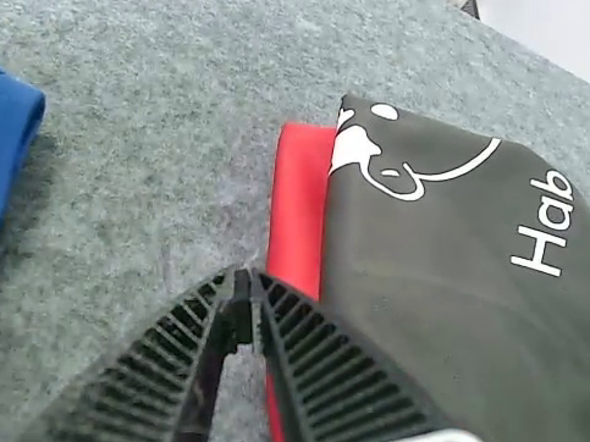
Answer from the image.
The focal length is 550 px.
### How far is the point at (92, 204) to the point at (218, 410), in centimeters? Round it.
Roughly 9 centimeters

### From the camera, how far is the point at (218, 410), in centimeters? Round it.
Roughly 19 centimeters

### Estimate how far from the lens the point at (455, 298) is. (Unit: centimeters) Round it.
Roughly 19 centimeters

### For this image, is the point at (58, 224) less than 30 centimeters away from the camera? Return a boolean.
True

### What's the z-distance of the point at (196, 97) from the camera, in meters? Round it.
Roughly 0.26 meters

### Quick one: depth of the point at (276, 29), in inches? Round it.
Roughly 12 inches

